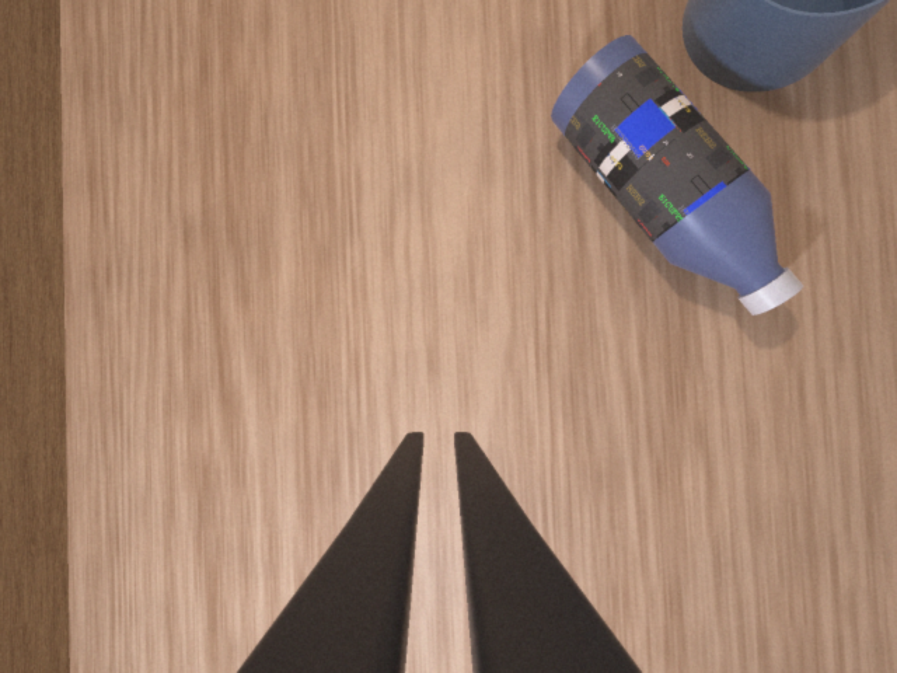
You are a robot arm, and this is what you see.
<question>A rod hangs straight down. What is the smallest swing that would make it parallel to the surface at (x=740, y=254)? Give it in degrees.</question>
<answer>55</answer>
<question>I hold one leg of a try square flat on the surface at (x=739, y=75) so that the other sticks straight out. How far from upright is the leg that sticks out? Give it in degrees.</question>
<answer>89</answer>
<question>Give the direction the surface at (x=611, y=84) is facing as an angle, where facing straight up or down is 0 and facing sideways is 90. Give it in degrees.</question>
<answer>13</answer>
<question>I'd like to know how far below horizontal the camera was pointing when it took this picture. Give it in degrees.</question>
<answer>80</answer>
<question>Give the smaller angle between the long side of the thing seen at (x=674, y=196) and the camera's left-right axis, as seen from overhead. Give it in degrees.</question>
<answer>54</answer>
